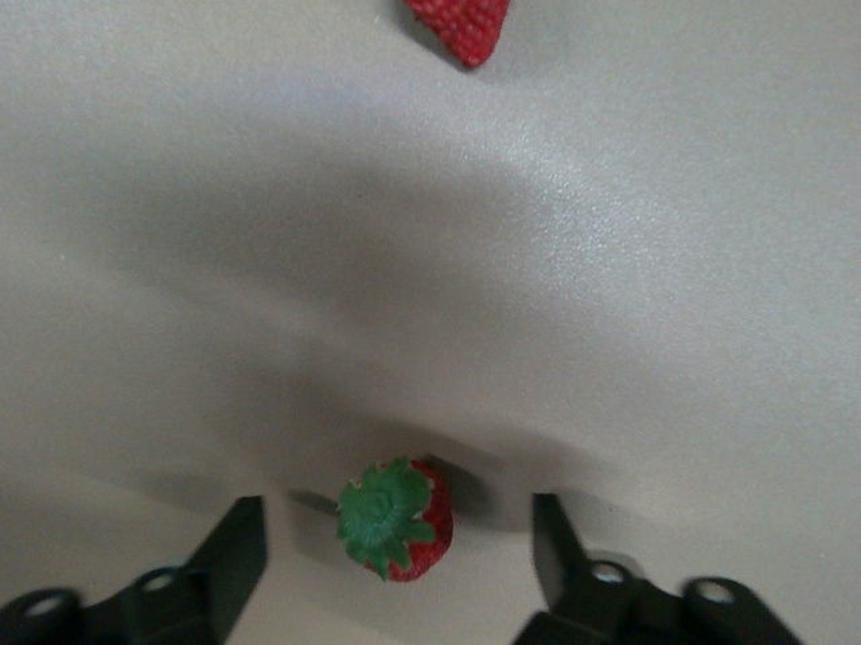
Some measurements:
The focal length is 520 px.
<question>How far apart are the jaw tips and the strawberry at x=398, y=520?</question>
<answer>The fingertips are 32 mm from the strawberry at x=398, y=520.</answer>
